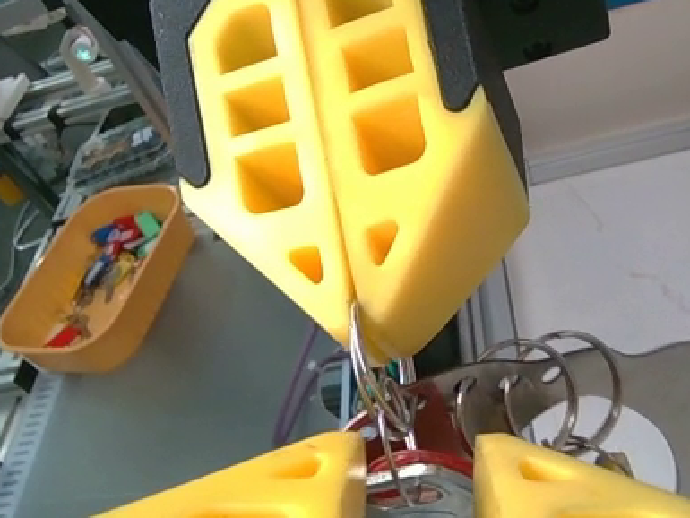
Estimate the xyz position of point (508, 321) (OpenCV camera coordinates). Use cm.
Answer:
(15.5, 5.9, 66.2)

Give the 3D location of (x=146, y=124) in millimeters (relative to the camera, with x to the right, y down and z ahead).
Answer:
(-294, -201, 1068)

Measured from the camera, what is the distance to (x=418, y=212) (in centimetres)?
9.7

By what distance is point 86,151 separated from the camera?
109.3cm

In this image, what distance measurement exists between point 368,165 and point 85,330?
2.703 feet

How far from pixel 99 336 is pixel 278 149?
2.312ft

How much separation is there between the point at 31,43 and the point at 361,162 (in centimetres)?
150.0

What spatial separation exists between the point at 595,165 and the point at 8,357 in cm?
72.2

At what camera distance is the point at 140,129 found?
107.1 centimetres

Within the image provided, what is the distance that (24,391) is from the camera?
0.837 m

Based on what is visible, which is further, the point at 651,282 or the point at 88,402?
the point at 88,402

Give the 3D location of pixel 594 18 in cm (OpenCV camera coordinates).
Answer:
(5.4, -5.2, 14.5)

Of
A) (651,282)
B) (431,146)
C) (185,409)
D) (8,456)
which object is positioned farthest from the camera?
(8,456)

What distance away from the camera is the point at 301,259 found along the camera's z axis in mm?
104

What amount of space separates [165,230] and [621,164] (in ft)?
1.720

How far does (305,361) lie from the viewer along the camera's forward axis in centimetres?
71.6

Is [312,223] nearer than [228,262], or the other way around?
[312,223]

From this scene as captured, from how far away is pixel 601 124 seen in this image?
828 millimetres

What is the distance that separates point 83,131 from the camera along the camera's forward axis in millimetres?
1271

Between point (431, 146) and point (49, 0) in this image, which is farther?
point (49, 0)

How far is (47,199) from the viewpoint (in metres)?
1.891

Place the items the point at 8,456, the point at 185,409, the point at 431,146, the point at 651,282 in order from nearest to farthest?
the point at 431,146 → the point at 651,282 → the point at 185,409 → the point at 8,456

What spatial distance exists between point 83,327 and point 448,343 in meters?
0.457
